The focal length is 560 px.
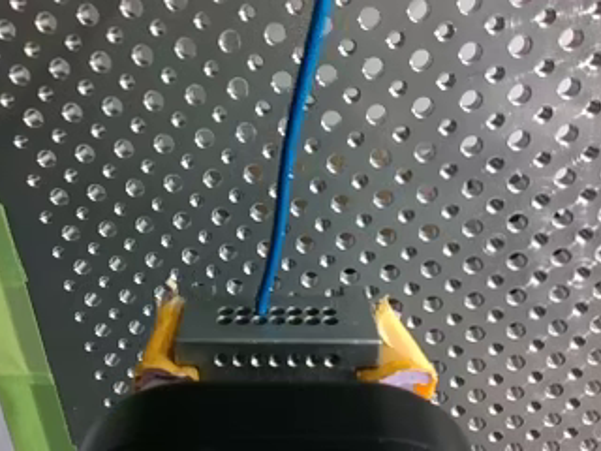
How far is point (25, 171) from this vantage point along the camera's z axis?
276 mm

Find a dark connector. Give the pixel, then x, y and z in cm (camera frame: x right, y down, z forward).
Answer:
(278, 342), at (-0.4, 2.3, 11.1)

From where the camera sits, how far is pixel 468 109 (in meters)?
0.255

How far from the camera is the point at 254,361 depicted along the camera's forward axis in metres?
0.113

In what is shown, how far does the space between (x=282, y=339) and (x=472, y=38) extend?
182mm

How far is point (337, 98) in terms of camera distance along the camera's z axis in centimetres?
25.5

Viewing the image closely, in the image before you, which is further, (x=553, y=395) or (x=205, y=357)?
(x=553, y=395)

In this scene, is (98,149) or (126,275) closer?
(98,149)

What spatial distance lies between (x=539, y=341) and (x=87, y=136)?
250mm

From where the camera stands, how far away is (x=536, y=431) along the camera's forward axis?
1.067 feet

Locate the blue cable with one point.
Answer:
(288, 170)

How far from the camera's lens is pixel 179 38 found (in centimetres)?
24.8

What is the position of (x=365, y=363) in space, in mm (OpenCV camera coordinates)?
(13, 28, 113)

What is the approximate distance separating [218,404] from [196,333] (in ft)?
0.123

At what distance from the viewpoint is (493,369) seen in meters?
0.306

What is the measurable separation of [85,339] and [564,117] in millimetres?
267

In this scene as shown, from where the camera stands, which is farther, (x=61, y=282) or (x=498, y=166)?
(x=61, y=282)

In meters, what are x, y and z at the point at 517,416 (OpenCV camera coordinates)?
(0.122, 0.107, 0.323)

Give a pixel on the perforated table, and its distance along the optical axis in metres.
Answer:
(477, 188), 0.271 metres

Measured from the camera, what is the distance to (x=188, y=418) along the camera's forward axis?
0.075 metres
